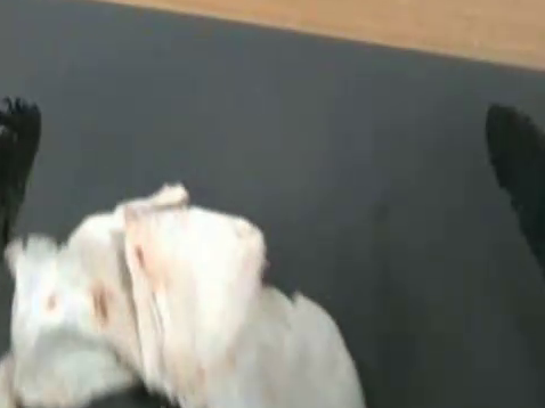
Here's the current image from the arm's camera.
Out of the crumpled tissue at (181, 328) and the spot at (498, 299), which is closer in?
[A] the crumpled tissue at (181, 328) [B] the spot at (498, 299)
A
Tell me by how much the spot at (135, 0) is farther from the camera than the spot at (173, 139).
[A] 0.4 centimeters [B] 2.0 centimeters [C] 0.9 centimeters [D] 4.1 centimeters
D
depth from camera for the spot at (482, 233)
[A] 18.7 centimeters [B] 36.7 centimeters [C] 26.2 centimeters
A
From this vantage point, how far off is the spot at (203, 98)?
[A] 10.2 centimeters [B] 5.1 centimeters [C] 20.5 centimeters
C
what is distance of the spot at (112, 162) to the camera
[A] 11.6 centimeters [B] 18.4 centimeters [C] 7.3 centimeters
B
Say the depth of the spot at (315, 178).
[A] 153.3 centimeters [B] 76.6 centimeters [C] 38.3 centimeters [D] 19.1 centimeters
D
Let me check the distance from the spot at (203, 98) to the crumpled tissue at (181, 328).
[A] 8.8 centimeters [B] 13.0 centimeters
A
